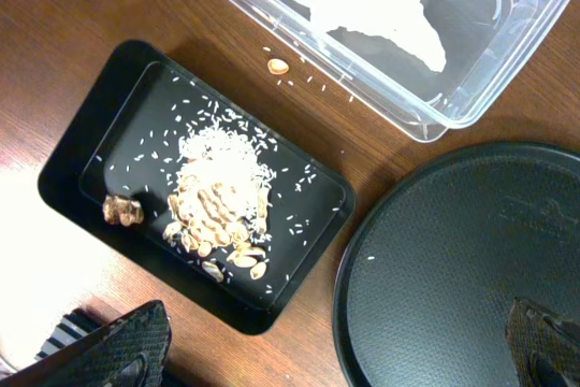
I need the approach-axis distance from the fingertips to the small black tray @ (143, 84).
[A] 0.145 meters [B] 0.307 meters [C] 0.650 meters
[B] 0.307 meters
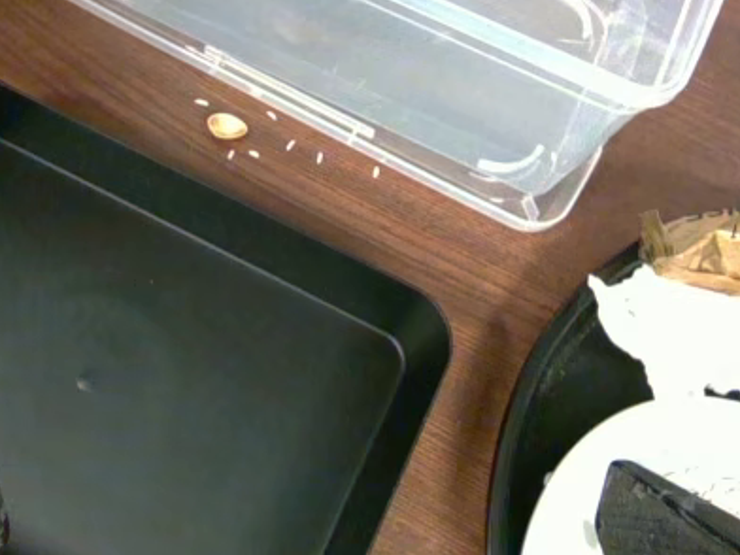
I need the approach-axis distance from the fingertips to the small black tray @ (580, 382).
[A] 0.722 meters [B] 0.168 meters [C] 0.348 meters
[B] 0.168 meters
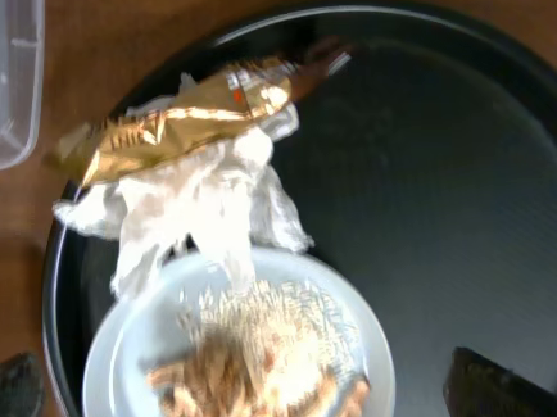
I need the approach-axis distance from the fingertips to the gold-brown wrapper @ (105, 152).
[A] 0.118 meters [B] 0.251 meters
[A] 0.118 meters
